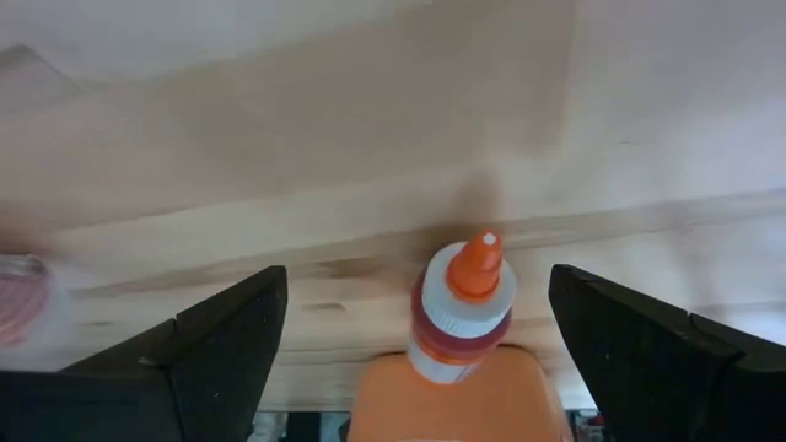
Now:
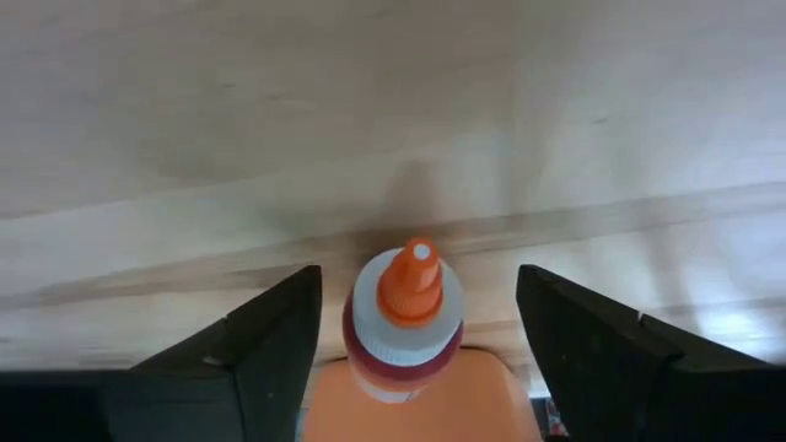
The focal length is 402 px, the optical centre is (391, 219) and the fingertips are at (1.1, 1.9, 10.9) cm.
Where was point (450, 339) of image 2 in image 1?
[503, 316]
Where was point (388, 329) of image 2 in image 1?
[455, 303]
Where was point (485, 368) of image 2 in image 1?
[522, 365]
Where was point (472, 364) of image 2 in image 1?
[509, 359]
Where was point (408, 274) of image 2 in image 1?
[476, 256]
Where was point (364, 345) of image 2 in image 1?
[433, 320]
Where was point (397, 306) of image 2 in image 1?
[463, 283]
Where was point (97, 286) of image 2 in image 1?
[204, 273]
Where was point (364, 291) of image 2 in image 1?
[433, 275]
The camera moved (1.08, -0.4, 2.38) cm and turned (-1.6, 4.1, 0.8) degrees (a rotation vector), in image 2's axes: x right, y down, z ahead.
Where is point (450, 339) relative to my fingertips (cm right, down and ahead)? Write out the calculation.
In image 1: (503, 316)
Lens distortion: small
With the camera's turn undone = (503, 316) rotated by (1.6, -4.1, -0.8) degrees = (473, 301)
Parallax in y = 301 - 339 = -38 px
Pixels from centre = 301 - 219 = 82 px
Depth = (focal length · move down - pixels from centre · move ahead) / parallax = (402 · (-0.4) - 82 · 2.38) / (-38) = (-160.8 - 195.16) / (-38) = -355.96 / (-38) = 9.4 cm
Right of the camera = (x - centre x) · depth / focal length = (450 - 391) · 9.4 / 402 = 1.4 cm
Down from the camera = (y - centre y) · depth / focal length = (339 - 219) · 9.4 / 402 = 2.8 cm
From the fingertips = (right, down, depth) - fingertips = (1.4, 2.8, 9.4) - (1.1, 1.9, 10.9) = (0.3, 0.9, -1.5) cm
Between the fingers? yes
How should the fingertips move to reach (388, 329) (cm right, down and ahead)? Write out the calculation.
In image 1: (455, 303)
Lens distortion: small
With the camera's turn undone = (455, 303) rotated by (1.6, -4.1, -0.8) degrees = (427, 290)
Parallax in x = 427 - 388 = 39 px
Pixels from centre = 427 - 391 = 36 px
Depth = (focal length · move right - pixels from centre · move ahead) / parallax = (402 · 1.08 - 36 · 2.38) / 39 = (434.16 - 85.68) / 39 = 348.48 / 39 = 8.9 cm
Right of the camera = (x - centre x) · depth / focal length = (388 - 391) · 8.9 / 402 = -0.1 cm
Down from the camera = (y - centre y) · depth / focal length = (329 - 219) · 8.9 / 402 = 2.4 cm
From the fingertips = (right, down, depth) - fingertips = (-0.1, 2.4, 8.9) - (1.1, 1.9, 10.9) = (-1.2, 0.5, -2.0) cm
Between the fingers? yes
